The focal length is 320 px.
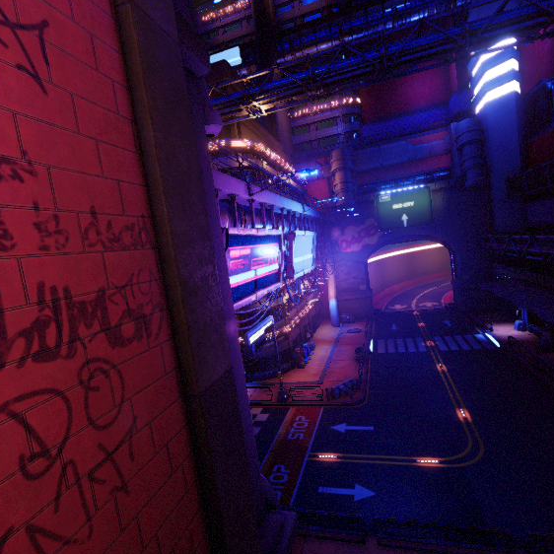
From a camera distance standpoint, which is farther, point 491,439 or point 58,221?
point 491,439

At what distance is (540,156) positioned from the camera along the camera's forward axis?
33.9 meters

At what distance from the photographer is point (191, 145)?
19.6 ft

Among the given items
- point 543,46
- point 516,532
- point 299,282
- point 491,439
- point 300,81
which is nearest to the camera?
point 516,532

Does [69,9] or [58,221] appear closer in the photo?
[58,221]

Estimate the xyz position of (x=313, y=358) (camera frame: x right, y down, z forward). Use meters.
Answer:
(4.21, 9.05, 35.15)

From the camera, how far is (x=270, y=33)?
50.9 metres

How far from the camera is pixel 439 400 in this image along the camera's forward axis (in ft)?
75.2

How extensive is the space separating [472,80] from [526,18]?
30465 mm

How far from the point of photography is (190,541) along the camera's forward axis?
523cm

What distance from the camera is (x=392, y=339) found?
1483 inches

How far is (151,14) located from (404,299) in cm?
6053

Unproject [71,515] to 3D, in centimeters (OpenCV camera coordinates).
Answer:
(-219, 254, 351)

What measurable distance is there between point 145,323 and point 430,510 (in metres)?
16.4

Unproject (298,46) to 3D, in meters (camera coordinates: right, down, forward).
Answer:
(3.55, -37.46, 50.79)

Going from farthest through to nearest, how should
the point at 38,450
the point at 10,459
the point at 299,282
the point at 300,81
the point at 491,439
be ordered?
the point at 299,282 → the point at 300,81 → the point at 491,439 → the point at 38,450 → the point at 10,459

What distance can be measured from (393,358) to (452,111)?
3974cm

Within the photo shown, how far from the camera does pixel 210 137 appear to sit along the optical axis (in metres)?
12.3

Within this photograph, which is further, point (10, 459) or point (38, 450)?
point (38, 450)

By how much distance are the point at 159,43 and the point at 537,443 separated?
2423 centimetres

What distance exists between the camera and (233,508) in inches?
234

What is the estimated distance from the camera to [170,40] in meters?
5.67

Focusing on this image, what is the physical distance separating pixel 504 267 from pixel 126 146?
44.7m
